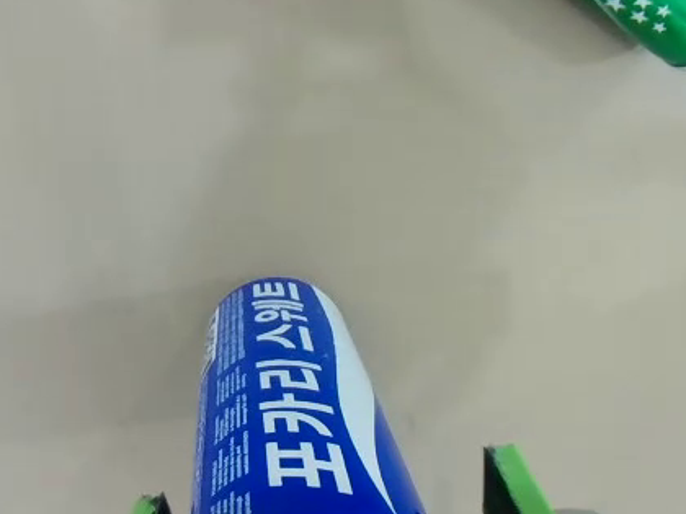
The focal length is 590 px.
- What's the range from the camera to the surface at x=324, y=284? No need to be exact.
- Approximately 21 cm.
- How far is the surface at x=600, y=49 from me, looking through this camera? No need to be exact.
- Somewhere near 20 cm.
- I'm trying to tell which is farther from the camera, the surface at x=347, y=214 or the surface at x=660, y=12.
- Probably the surface at x=347, y=214.
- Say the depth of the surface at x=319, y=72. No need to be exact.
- Somewhere near 19 cm.
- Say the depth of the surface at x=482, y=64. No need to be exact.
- Estimated at 20 cm.
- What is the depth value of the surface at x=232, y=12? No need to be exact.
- I'd say 18 cm.
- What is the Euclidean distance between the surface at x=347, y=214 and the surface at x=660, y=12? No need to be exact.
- 13 cm
